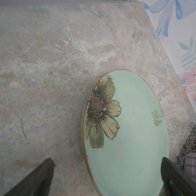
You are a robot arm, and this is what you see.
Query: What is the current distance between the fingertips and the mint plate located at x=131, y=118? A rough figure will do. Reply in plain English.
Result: Distance from the fingertips to the mint plate located at x=131, y=118: 5in.
